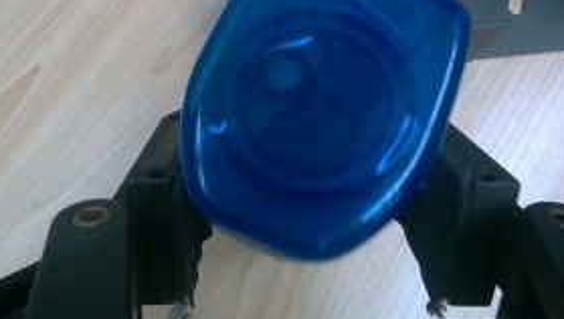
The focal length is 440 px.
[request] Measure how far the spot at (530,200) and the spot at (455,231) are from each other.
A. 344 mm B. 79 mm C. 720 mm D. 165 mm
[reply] D
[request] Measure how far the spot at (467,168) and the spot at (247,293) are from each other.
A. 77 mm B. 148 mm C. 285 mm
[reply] B
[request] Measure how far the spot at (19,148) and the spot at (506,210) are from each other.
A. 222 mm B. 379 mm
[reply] A
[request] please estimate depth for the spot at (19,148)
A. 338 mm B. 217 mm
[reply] B
